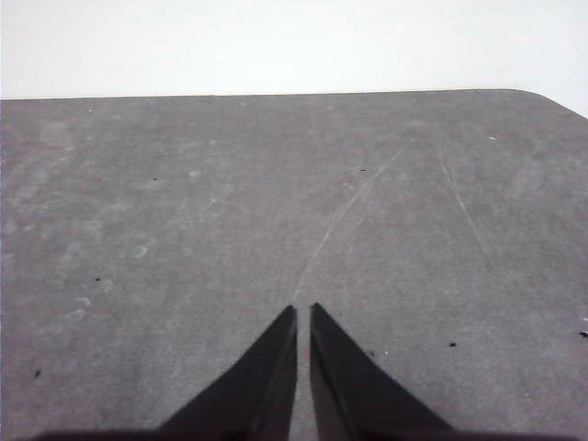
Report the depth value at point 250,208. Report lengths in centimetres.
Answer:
40
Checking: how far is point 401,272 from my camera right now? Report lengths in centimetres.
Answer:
32
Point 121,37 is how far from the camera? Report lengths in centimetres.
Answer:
62
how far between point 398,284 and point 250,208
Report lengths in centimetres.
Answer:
16
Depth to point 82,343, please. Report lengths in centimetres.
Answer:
26
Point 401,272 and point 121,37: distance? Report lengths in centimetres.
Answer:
55
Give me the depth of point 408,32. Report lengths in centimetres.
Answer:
67
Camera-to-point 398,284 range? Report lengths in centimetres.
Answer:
31
